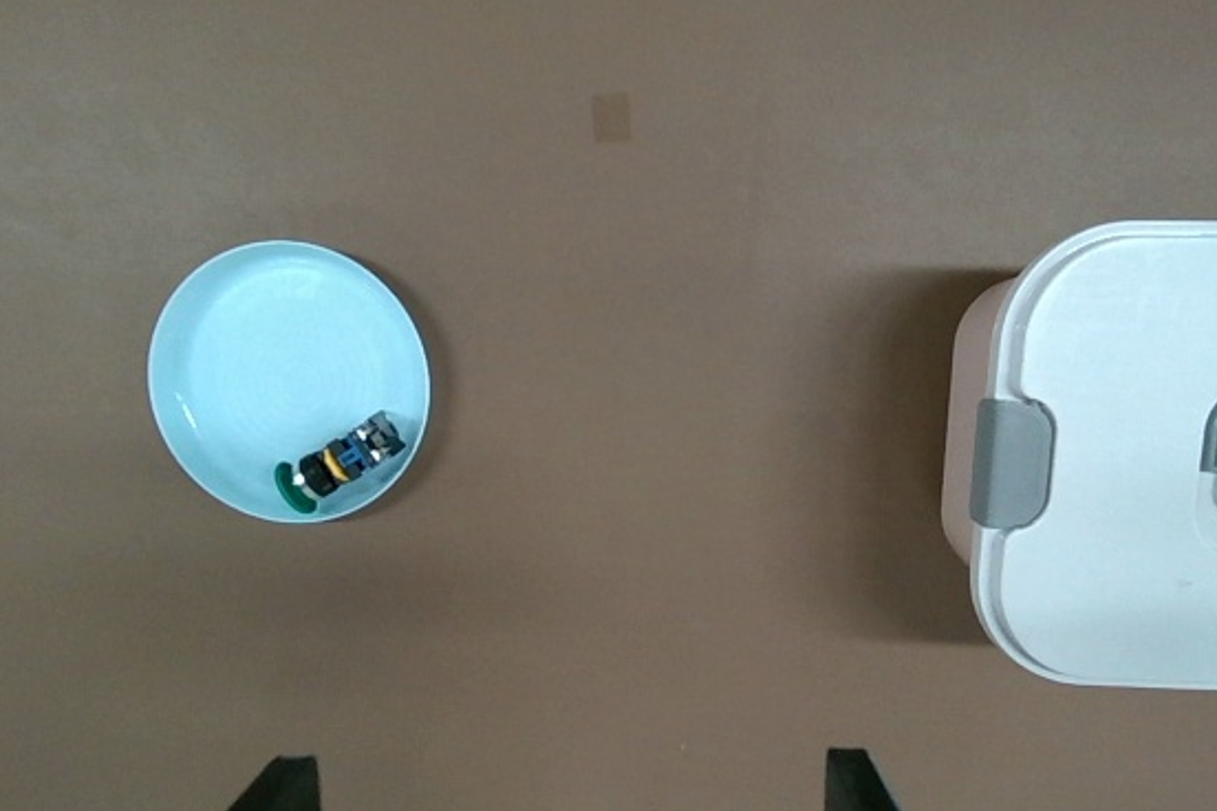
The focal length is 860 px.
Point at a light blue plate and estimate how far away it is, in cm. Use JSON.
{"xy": [281, 347], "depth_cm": 56.9}
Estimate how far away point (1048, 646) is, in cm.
43.4
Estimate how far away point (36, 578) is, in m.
0.60
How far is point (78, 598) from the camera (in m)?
0.60
